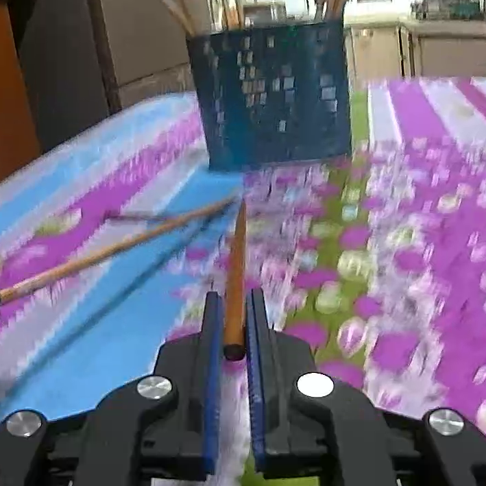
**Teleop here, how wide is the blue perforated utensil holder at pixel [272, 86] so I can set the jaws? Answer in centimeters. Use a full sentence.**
The real-world width of the blue perforated utensil holder at pixel [272, 86] is close to 14.3 centimeters.

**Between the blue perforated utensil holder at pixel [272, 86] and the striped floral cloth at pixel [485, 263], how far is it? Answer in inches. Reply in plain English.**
Straight-line distance, the striped floral cloth at pixel [485, 263] to the blue perforated utensil holder at pixel [272, 86]: 9.4 inches.

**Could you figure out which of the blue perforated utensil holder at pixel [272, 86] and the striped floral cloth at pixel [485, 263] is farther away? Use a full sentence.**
Comparing the blue perforated utensil holder at pixel [272, 86] with the striped floral cloth at pixel [485, 263], the object at greater depth is the blue perforated utensil holder.

